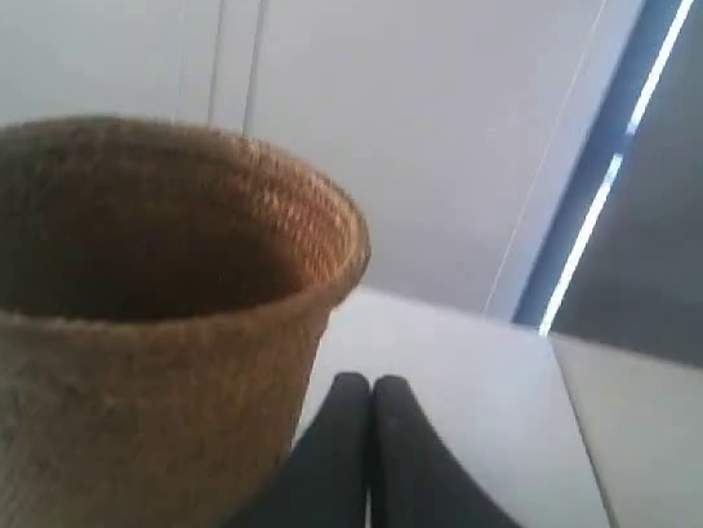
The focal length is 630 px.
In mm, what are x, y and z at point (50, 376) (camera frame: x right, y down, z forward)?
(-137, 51, 298)

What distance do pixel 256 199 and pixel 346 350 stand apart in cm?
26.0

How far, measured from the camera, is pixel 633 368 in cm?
77.5

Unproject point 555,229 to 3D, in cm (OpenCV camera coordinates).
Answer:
(34.3, -5.9, 106.0)

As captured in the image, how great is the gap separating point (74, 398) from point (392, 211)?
2.651 feet

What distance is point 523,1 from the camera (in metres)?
0.885

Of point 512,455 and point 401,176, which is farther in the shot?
point 401,176

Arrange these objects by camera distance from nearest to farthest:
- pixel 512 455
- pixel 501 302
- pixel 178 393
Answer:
1. pixel 178 393
2. pixel 512 455
3. pixel 501 302

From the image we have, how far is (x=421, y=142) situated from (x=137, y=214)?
0.601m

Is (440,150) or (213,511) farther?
(440,150)

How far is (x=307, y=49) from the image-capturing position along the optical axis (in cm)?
95.6

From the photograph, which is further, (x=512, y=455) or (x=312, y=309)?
(x=512, y=455)

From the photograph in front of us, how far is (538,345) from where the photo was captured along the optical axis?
0.777 metres

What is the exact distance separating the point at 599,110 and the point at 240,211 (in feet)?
2.212

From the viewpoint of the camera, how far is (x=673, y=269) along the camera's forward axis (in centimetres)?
106.7

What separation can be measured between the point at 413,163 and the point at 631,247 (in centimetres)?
39.2

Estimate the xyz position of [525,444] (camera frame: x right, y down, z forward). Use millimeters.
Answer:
(170, 176, 620)

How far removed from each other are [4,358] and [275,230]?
0.222 metres

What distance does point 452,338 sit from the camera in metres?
0.752

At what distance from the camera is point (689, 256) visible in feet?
3.453

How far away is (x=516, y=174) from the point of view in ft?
3.344

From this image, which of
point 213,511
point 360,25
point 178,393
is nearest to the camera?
point 178,393

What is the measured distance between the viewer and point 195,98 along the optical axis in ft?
3.334
